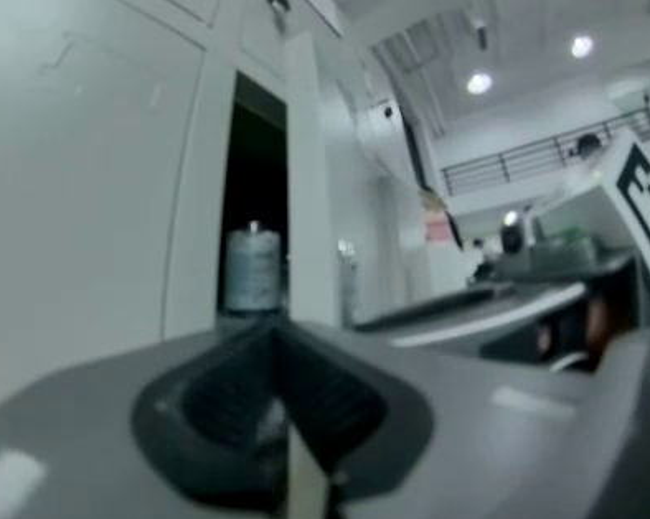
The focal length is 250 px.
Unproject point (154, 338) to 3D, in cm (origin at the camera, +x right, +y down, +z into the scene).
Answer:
(-7.8, 4.2, 10.3)

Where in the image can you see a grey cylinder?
[251, 267]

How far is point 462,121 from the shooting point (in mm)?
5702

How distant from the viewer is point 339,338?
0.096 m

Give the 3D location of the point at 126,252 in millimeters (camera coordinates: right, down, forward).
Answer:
(-89, 1, 92)

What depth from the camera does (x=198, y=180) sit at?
12.5cm

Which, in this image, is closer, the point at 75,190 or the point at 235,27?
the point at 75,190

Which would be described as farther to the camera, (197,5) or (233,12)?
(233,12)

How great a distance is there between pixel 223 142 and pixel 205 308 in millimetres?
105

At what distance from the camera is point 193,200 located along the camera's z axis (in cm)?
12.2

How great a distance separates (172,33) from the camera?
0.101 metres

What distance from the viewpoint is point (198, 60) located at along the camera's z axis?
4.73 inches

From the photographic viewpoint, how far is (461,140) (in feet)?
19.007

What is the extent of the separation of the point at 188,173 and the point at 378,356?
0.127m

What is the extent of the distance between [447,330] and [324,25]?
48.8cm

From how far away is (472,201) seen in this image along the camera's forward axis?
5.835 metres

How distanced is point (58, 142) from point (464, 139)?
293.30 inches
